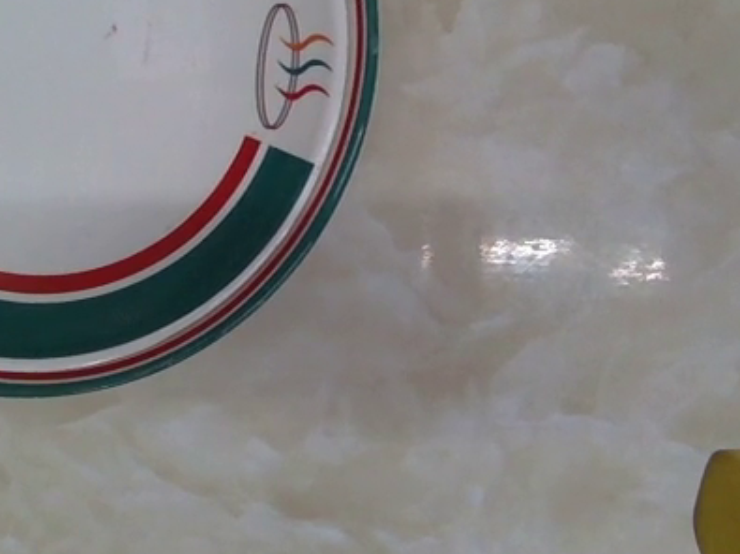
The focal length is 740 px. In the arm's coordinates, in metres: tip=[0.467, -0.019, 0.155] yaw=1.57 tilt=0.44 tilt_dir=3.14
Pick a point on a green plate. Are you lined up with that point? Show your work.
Green plate: pixel (36, 75)
Spot straight below the gripper: (329, 314)
Offset right in the picture ≈ -0.088 m
Offset up in the picture ≈ 0.072 m
Picture right, in the arm's axes = (cos(yaw), sin(yaw)) = (cos(1.57), sin(1.57)) = (0.001, 1.000)
Picture up, in the arm's axes = (-sin(yaw), cos(yaw)) = (-1.000, 0.001)
Move = offset right × picture right + offset up × picture up = -0.088 × (0.001, 1.000) + 0.072 × (-1.000, 0.001) = (-0.072, -0.088) m
Target = tip + move = (0.467, -0.019) + (-0.072, -0.088) = (0.395, -0.107) m
Distance to move = √((-0.072)² + (-0.088)²) = 0.114 m
Lined up (within 0.02 m)? 0.114 ≥ 0.02, so no
